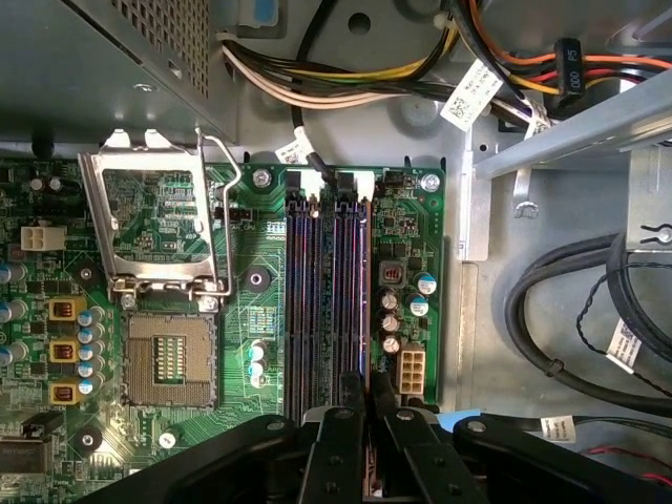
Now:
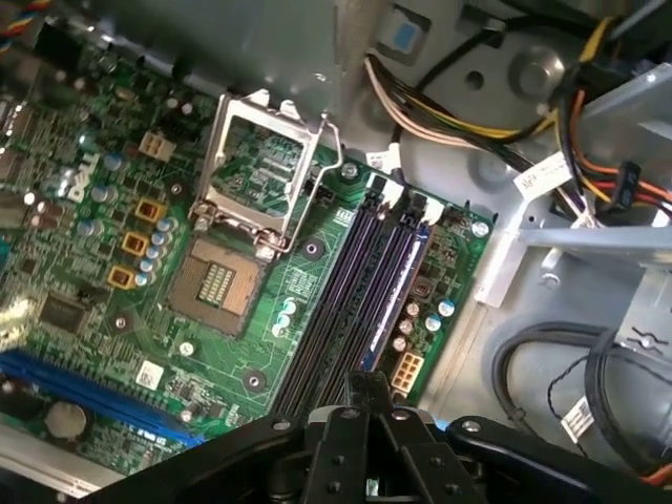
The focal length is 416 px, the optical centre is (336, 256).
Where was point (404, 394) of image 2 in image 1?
[419, 396]
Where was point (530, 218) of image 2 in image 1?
[482, 148]
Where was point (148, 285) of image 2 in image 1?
[99, 388]
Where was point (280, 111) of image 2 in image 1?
[148, 145]
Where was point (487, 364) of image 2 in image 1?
[501, 325]
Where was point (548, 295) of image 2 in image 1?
[535, 223]
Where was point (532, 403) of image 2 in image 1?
[567, 348]
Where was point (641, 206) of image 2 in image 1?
[596, 83]
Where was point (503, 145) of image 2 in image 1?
[417, 80]
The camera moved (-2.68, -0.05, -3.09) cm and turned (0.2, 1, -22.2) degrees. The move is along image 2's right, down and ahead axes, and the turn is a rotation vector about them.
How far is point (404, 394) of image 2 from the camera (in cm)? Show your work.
In image 1: (419, 396)
Lens distortion: small
Corrected for the turn = (419, 396) rotated by (-0.2, -1, 22.2) degrees = (353, 417)
Disparity in x = 353 - 404 = -51 px
Pixels from centre = 353 - 336 = 17 px
Depth = (focal length * move right - pixels from centre * move ahead) / disparity = (416 * (-2.68) - 17 * (-3.09)) / (-51) = (-1114.88 - (-52.53)) / (-51) = -1062.35 / (-51) = 20.8 cm
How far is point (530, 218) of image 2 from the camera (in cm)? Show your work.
In image 1: (482, 148)
Lens distortion: small
Corrected for the turn = (482, 148) rotated by (-0.2, -1, 22.2) degrees = (503, 212)
Disparity in x = 503 - 530 = -27 px
Pixels from centre = 503 - 336 = 167 px
Depth = (focal length * move right - pixels from centre * move ahead) / disparity = (416 * (-2.68) - 167 * (-3.09)) / (-27) = (-1114.88 - (-516.03)) / (-27) = -598.85 / (-27) = 22.2 cm
